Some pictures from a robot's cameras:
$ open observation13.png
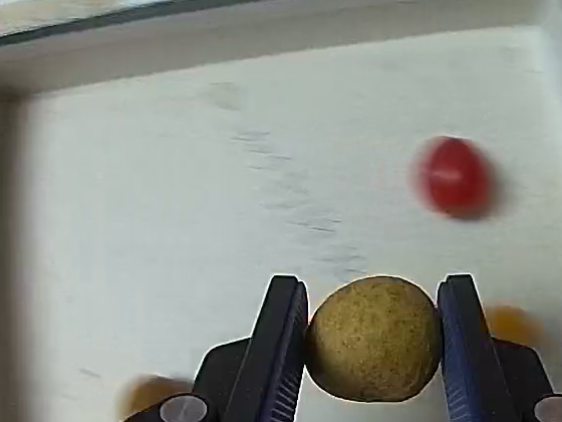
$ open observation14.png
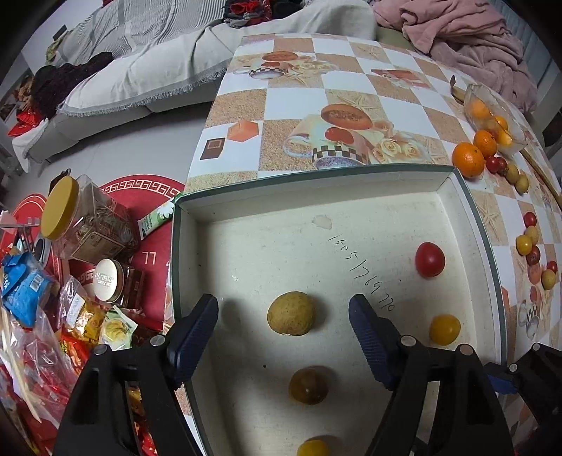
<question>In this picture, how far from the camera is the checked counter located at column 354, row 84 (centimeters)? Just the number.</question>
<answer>21.0</answer>
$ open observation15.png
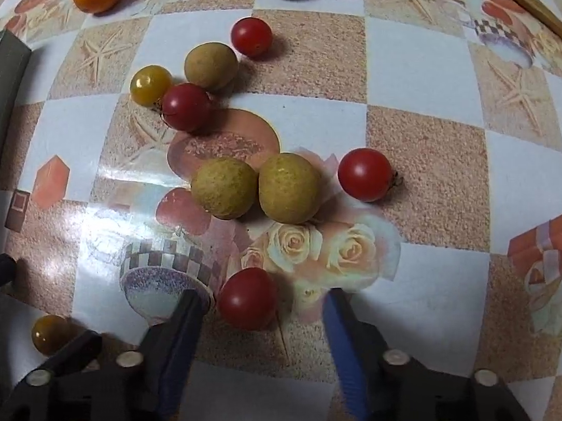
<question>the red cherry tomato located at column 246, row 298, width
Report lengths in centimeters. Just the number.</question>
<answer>2.3</answer>
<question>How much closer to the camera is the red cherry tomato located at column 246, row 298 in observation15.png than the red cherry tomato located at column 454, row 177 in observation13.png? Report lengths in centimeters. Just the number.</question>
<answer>6.6</answer>
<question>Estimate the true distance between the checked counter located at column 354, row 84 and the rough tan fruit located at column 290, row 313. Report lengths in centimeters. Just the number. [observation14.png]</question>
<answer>26.9</answer>
